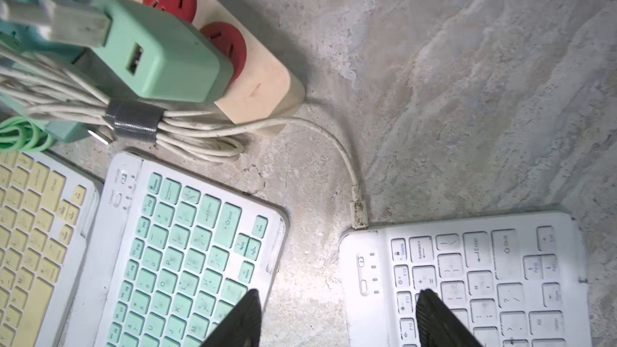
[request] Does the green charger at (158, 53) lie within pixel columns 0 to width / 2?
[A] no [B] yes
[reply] B
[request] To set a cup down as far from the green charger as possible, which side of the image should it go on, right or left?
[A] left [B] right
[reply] B
